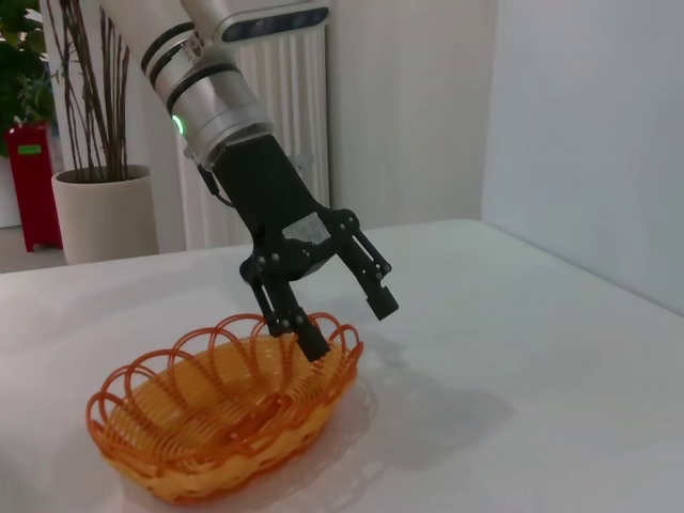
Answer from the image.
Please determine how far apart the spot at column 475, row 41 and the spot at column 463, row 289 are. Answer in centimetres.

Approximately 68.9 centimeters

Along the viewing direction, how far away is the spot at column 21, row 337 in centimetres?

Approximately 55.5 centimeters

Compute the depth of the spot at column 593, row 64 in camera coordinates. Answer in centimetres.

Approximately 63.9 centimeters

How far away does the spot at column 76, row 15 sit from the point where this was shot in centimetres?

Approximately 185.5 centimeters

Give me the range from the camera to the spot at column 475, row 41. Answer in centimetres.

Approximately 117.2 centimeters

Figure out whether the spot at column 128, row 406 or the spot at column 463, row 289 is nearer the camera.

The spot at column 128, row 406

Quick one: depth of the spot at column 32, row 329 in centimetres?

Approximately 56.9 centimeters

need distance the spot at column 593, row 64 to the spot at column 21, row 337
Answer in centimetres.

Approximately 58.3 centimeters

